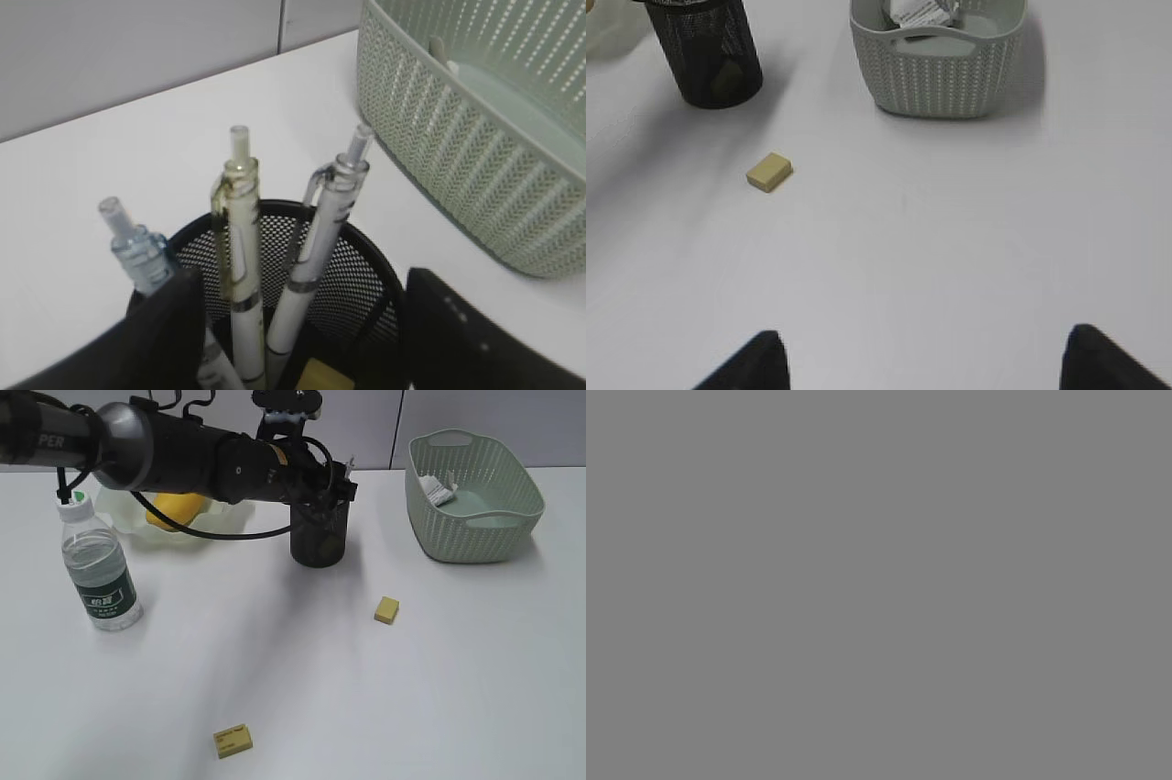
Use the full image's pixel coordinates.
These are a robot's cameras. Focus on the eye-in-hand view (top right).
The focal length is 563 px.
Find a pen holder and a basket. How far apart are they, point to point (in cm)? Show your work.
Pen holder: at (707, 58), depth ≈ 49.7 cm
Basket: at (937, 63), depth ≈ 46.2 cm
Difference across the image ≈ 20.1 cm
Depth difference = 49.7 - 46.2 = 3.5 cm
Distance = √(difference across the image² + depth difference²) = √(20.1² + 3.5²) = 20.4 cm
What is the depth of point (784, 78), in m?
0.56
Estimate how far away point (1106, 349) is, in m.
0.11
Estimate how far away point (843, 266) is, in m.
0.42
